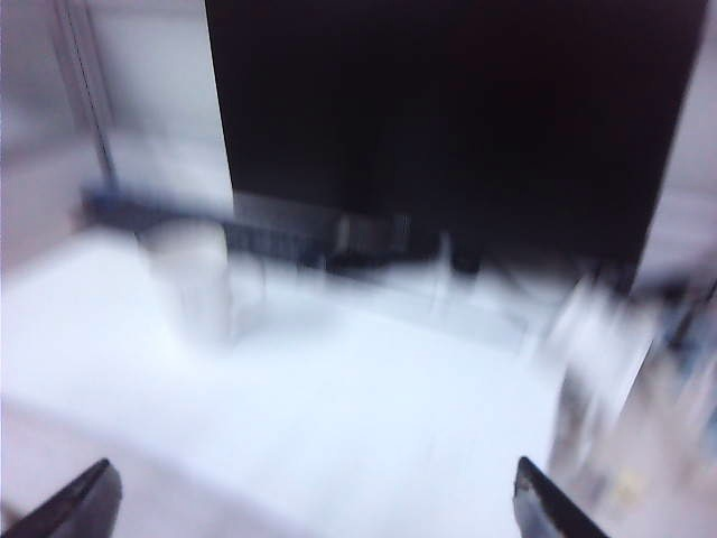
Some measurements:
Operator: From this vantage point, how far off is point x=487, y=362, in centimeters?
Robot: 56.5cm
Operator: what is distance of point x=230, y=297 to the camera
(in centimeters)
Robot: 57.1cm
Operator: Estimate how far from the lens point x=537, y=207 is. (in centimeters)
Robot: 55.6cm
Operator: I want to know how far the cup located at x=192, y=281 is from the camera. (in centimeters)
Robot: 51.8cm
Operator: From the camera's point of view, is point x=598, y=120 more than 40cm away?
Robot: Yes
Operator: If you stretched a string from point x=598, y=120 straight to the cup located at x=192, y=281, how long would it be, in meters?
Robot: 0.428m
